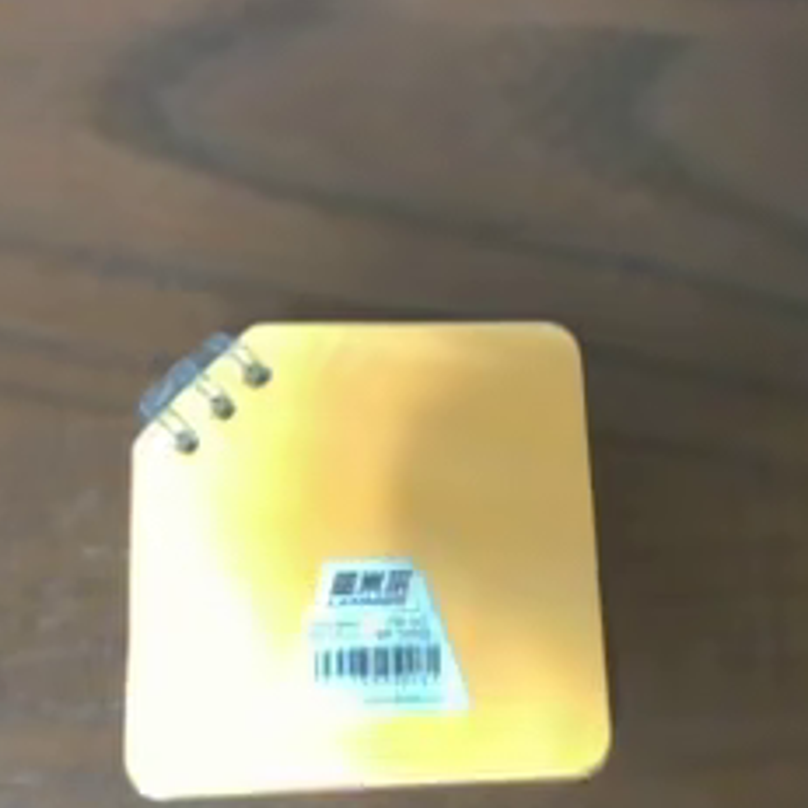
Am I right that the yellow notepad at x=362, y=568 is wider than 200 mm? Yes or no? No.
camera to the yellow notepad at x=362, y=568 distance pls ~20 cm.
